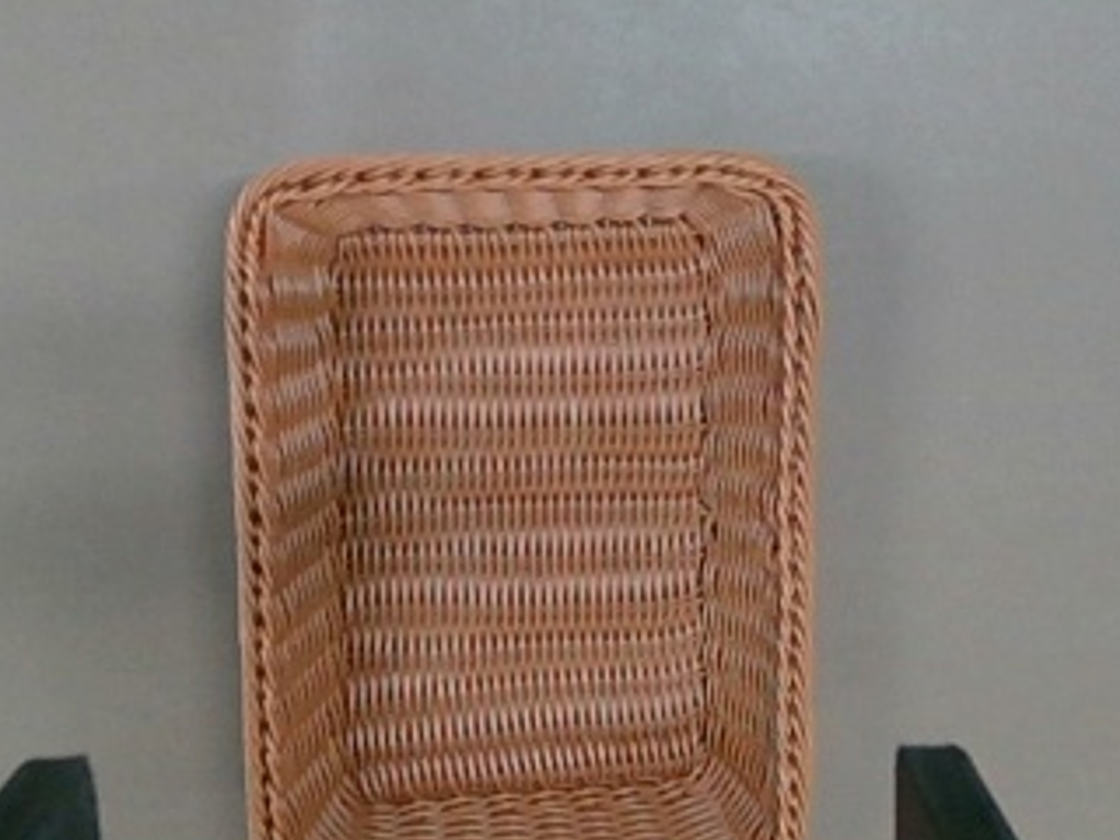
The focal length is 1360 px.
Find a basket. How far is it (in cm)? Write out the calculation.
Pixel: (523, 379)
Edge pixels: (242, 547), (809, 539)
Size in pixels = sqrt((809 - 242)^2 + (547 - 539)^2) = 567 px
Actual size: about 23.9 cm
Distance from the camera = focal length * actual size / size in pixels = 1360 * 23.9 / 567 = 57.3 cm
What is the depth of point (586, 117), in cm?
60.5
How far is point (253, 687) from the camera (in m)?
0.569
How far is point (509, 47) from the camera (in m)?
0.599
